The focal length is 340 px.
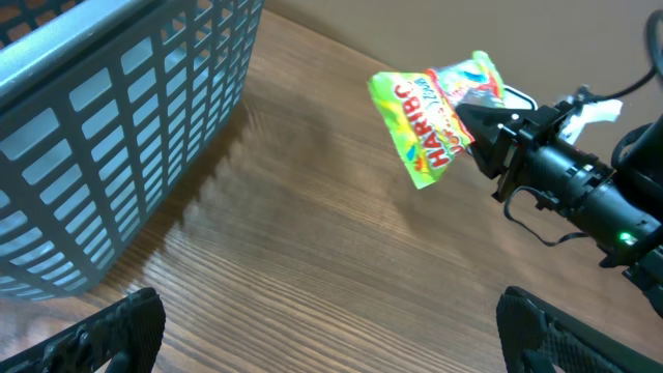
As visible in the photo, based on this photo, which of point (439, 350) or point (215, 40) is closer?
point (215, 40)

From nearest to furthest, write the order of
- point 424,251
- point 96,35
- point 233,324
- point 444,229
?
point 96,35 → point 233,324 → point 424,251 → point 444,229

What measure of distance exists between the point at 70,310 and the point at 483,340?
0.454 m

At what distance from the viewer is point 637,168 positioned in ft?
0.811

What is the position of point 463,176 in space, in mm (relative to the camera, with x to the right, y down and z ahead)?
(223, -18, 572)

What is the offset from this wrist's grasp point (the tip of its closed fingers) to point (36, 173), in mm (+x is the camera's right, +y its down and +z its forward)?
(-151, -41, 75)

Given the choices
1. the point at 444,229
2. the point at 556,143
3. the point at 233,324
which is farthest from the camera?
the point at 444,229

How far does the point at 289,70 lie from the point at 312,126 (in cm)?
13.2

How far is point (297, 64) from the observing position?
61.1 centimetres

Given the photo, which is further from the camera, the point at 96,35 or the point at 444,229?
the point at 444,229

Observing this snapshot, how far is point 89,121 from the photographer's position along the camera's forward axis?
0.187 m

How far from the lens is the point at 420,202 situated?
512 mm

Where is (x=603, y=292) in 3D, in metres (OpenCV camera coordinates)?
(0.422, 0.165, 0.518)

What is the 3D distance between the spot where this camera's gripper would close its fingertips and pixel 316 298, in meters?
0.307

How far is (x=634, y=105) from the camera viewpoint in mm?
608

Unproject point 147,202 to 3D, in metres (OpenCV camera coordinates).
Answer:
(-0.182, 0.015, 0.329)

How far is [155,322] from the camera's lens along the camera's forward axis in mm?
92

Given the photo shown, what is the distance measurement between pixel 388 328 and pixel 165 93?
1.096 ft

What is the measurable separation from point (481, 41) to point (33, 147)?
2.155 ft

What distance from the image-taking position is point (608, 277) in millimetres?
540

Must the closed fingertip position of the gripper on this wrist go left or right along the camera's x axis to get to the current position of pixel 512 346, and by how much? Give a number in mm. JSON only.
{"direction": "right", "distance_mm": 49}

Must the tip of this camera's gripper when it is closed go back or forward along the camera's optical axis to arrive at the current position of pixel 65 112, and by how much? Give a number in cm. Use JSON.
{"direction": "forward", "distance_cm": 6.7}

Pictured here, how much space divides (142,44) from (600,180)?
356 mm

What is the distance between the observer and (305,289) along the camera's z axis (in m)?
0.389

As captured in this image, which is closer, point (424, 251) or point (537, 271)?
point (424, 251)

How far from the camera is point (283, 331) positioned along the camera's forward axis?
1.174 ft

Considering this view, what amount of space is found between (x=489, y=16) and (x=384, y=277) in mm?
477
